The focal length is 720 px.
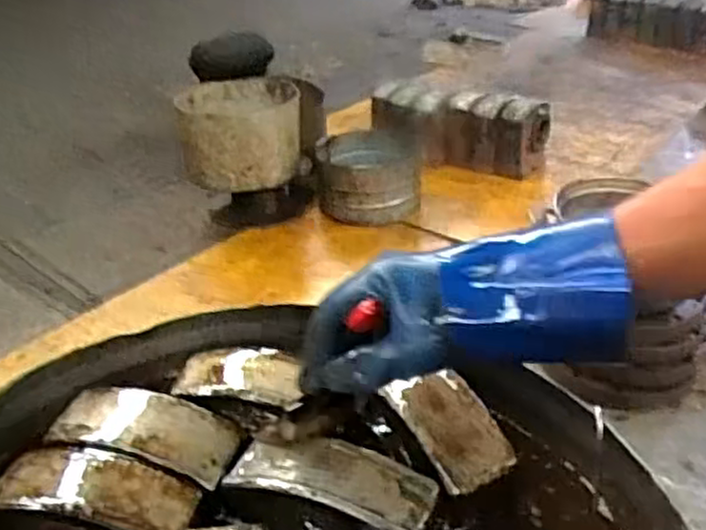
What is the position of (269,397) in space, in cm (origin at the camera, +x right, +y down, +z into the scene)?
(-7.1, 11.3, 61.0)

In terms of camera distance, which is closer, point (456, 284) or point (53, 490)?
point (456, 284)

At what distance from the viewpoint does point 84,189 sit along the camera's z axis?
1956mm

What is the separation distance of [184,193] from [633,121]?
1488 mm

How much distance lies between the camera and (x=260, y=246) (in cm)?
167.9

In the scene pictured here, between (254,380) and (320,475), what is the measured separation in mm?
123

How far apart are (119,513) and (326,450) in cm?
15.5

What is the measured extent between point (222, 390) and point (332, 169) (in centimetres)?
121.4

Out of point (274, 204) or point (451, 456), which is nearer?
point (451, 456)

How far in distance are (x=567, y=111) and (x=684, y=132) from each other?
463 millimetres

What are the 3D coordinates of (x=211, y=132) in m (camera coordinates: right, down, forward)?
(-0.322, -0.299, 1.627)

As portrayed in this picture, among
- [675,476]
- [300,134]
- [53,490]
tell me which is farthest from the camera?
[300,134]

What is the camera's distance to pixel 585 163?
2.064 meters

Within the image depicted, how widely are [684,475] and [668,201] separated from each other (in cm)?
79.7

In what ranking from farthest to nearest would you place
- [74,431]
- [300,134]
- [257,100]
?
[257,100], [300,134], [74,431]

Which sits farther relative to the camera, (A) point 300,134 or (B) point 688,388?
(A) point 300,134

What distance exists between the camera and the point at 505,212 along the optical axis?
6.063ft

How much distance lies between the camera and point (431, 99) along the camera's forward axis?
1931mm

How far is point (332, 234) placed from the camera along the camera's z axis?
5.593 feet

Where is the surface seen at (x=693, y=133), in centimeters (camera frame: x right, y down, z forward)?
(99.1, -38.2, 208.9)

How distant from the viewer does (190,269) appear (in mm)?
1589

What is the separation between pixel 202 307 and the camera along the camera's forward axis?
1487 millimetres

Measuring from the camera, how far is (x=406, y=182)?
1.871 metres
